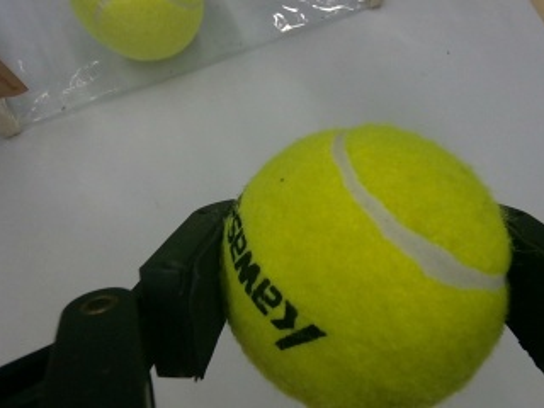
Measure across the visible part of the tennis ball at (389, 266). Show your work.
True size ≈ 5.6 cm
Opposite edges: (225, 266), (507, 266)
Size in the image = 507 − 225 = 282 px
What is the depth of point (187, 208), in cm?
21.0
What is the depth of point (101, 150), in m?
0.212
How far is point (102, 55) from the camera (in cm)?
22.6
